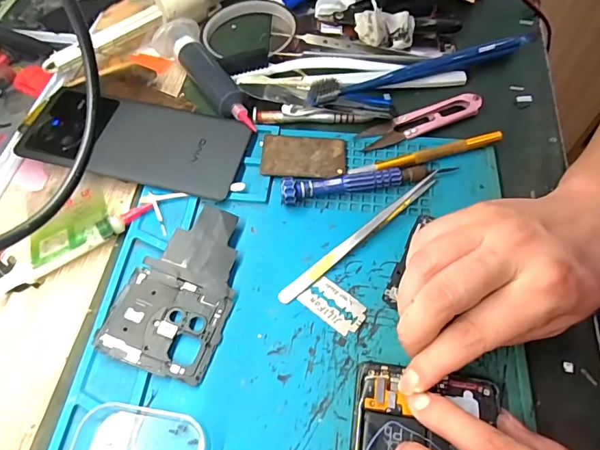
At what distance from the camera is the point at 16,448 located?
0.757 ft

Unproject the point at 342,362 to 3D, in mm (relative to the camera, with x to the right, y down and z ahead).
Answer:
(24, 78, 243)

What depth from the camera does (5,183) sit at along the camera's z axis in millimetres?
319

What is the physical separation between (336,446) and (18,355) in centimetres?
19.5

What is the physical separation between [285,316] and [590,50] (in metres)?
0.918

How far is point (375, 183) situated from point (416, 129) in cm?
6.2

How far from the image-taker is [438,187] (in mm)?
300

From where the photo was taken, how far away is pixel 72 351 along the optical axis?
25.6 cm

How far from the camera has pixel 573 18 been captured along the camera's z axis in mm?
917

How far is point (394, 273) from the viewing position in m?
0.266

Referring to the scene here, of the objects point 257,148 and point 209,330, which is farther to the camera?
point 257,148

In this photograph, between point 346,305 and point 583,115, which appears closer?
point 346,305

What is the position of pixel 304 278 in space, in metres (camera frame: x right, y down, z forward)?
(0.003, 0.033, 0.266)

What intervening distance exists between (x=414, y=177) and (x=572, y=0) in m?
0.933

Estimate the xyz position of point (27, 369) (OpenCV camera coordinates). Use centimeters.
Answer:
(-16.1, 8.5, 25.3)

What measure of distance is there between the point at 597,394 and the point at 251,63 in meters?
0.321

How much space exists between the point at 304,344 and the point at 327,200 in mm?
101

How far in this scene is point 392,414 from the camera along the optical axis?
0.732ft

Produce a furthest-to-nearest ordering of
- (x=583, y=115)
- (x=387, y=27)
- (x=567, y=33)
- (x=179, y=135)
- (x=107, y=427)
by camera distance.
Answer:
1. (x=567, y=33)
2. (x=583, y=115)
3. (x=387, y=27)
4. (x=179, y=135)
5. (x=107, y=427)

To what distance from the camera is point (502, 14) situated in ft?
1.304

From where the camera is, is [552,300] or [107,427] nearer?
[552,300]

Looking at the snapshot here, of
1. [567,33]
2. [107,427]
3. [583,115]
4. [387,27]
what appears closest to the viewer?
[107,427]

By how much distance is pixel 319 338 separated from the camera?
0.822ft
